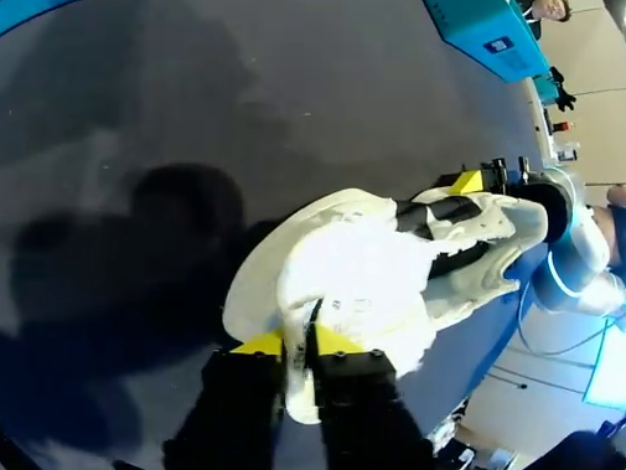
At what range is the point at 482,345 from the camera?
14.97 inches

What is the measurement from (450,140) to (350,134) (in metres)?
0.168

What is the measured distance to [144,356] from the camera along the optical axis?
0.137 m

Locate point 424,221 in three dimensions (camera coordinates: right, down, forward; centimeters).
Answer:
(7.5, -0.9, 16.5)

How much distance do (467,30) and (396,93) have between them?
0.724ft

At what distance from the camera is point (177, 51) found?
13.4 centimetres

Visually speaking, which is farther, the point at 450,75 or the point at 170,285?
the point at 450,75

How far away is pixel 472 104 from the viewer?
32.7cm

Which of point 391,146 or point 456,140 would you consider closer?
point 391,146

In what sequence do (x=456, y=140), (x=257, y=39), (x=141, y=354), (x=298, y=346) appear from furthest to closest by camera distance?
(x=456, y=140) > (x=257, y=39) > (x=141, y=354) > (x=298, y=346)

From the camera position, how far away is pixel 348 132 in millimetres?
206

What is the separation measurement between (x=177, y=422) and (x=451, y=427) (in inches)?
90.97

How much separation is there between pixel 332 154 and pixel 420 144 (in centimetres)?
11.9

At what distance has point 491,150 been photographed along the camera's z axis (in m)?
0.357

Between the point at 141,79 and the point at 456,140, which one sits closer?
the point at 141,79

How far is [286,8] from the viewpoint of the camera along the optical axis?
170 mm

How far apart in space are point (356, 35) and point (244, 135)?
17.0 cm

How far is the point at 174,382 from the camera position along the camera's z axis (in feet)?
0.480

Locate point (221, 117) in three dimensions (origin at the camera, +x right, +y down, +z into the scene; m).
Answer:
(-0.061, -0.079, 0.156)

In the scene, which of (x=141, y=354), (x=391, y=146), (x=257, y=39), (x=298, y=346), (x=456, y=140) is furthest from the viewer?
(x=456, y=140)

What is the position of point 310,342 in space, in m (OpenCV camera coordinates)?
(-0.001, 0.047, 0.108)

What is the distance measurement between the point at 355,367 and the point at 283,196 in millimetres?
127

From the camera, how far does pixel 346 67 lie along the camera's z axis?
0.666 feet
